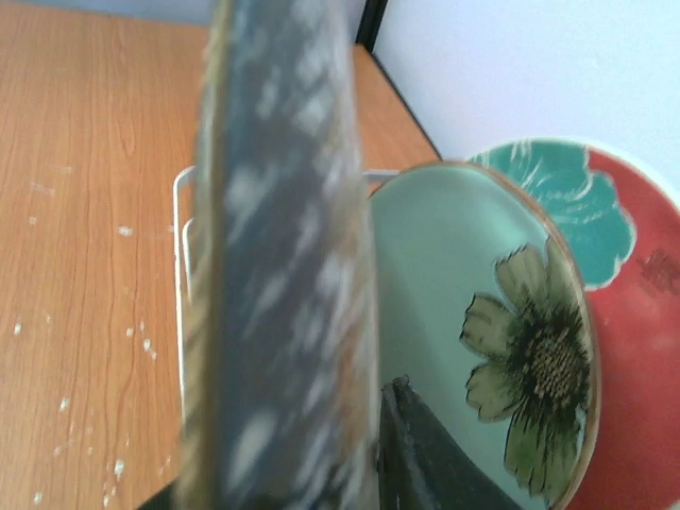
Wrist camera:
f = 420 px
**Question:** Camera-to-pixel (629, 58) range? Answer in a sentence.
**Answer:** Measured from the camera, pixel (629, 58) is 34 centimetres away.

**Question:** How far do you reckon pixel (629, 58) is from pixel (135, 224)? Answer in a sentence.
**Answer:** Pixel (629, 58) and pixel (135, 224) sit about 44 centimetres from each other.

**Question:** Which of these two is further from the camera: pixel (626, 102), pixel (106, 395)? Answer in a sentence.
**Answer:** Of the pair pixel (626, 102) and pixel (106, 395), the one farther out is pixel (626, 102).

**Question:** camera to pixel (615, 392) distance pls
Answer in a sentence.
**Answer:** From the viewpoint of this photo, pixel (615, 392) is 18 centimetres away.

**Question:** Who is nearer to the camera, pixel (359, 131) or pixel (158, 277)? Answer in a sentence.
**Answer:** From the camera's viewpoint, the closer of pixel (359, 131) and pixel (158, 277) is pixel (158, 277).

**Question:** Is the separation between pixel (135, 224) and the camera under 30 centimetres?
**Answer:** No

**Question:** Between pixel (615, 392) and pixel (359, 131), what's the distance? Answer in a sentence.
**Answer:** The distance of pixel (615, 392) from pixel (359, 131) is about 44 centimetres.

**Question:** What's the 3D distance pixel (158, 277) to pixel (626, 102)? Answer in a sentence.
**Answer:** The real-world distance between pixel (158, 277) and pixel (626, 102) is approximately 41 centimetres.

